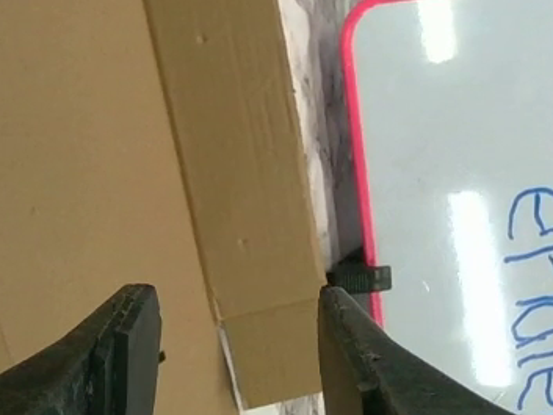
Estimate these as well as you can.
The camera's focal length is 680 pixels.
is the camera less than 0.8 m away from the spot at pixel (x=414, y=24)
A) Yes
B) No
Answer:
A)
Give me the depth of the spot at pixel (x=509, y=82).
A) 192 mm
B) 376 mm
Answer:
B)
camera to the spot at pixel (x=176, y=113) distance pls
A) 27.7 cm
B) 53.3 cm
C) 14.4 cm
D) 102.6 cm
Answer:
A)
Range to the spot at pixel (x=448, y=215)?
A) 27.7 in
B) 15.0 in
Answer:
B)
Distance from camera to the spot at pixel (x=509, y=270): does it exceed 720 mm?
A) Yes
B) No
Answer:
B)
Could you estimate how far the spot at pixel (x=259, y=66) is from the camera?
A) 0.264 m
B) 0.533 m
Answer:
A)
